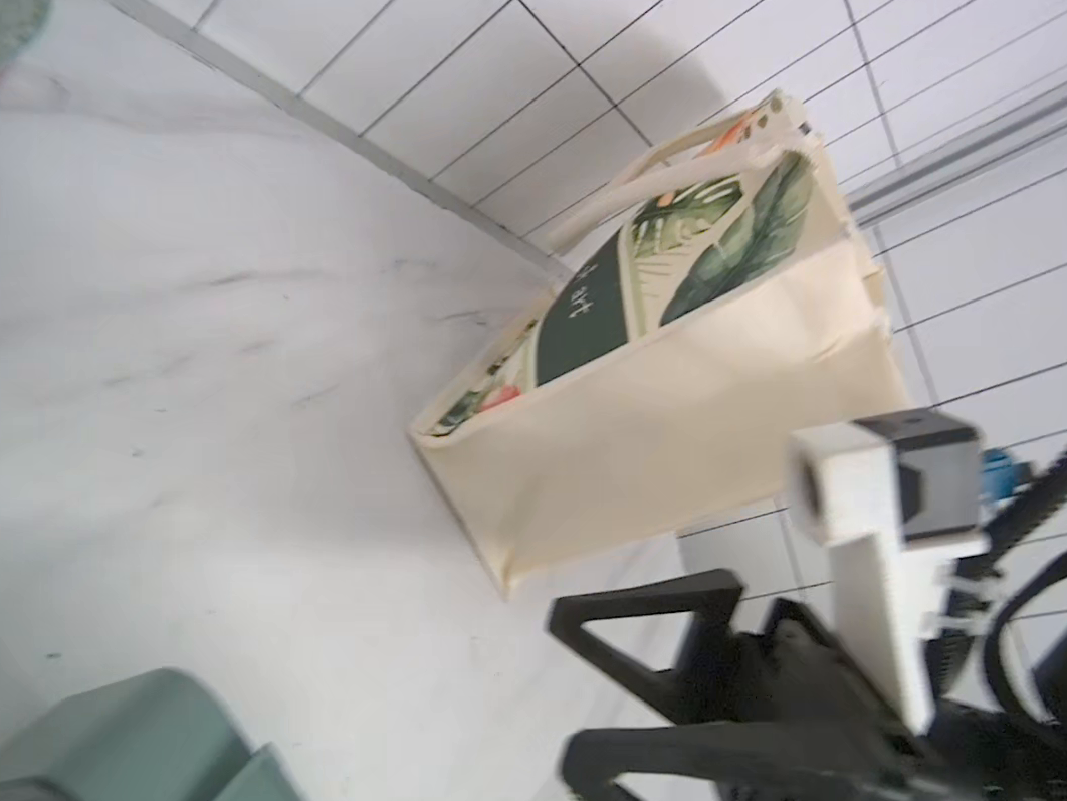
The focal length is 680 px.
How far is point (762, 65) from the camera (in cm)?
52.2
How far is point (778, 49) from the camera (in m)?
0.510
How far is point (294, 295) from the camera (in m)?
0.399
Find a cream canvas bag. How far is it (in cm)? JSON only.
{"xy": [616, 423], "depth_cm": 39.3}
